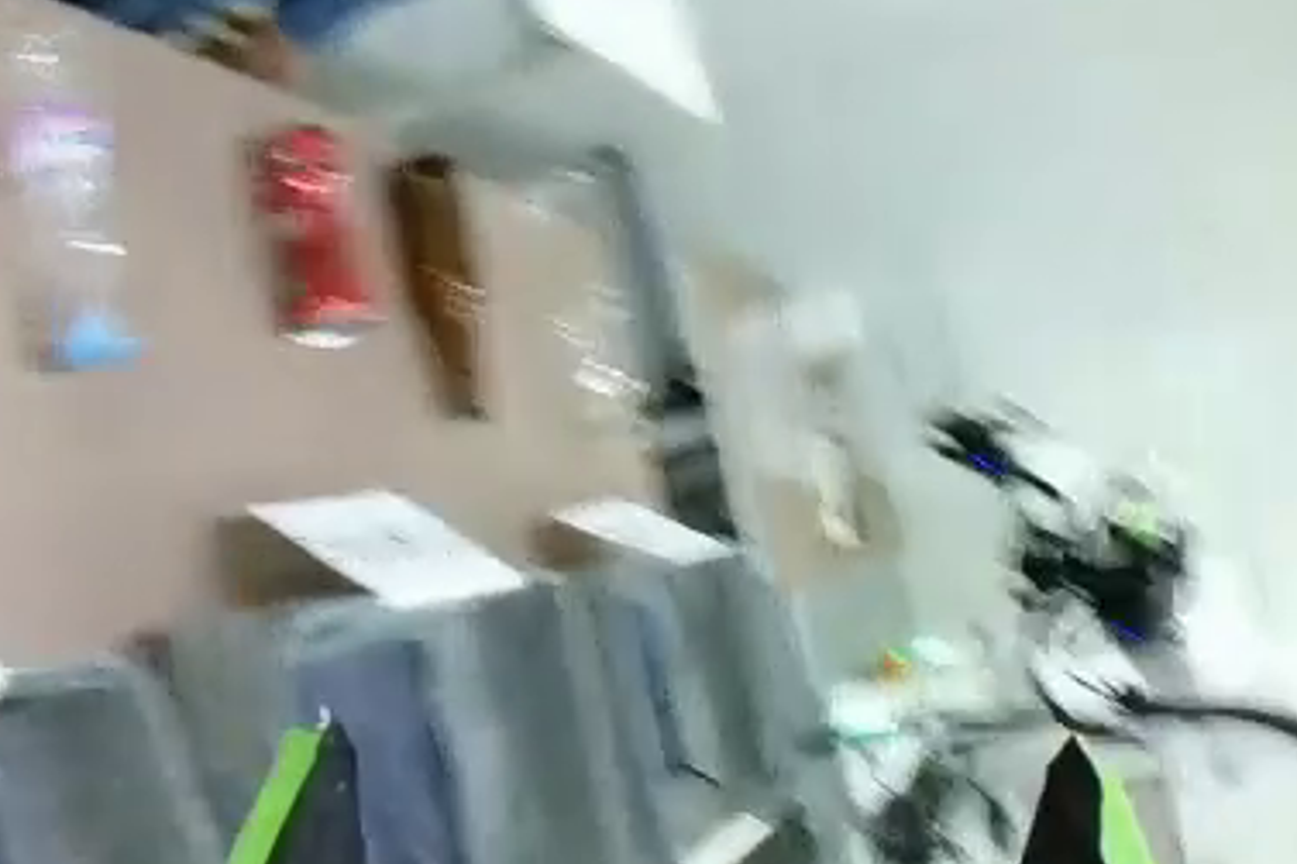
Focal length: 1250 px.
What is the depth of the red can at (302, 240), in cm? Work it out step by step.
Actual size ≈ 5.3 cm
Opposite edges: (270, 247), (355, 229)
Size in the image = √((355 - 270)² + (247 - 229)²) = 87 px
Depth = focal length × actual size / size in the image = 1250 × 5.3 / 87 = 76.1 cm
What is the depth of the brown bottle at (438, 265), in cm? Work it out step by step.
Actual size ≈ 19.6 cm
Opposite edges: (419, 160), (465, 414)
Size in the image = √((465 - 419)² + (414 - 160)²) = 258 px
Depth = focal length × actual size / size in the image = 1250 × 19.6 / 258 = 95.0 cm
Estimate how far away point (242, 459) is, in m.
0.673
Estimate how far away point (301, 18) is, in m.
0.887
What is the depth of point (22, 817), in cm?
46.1
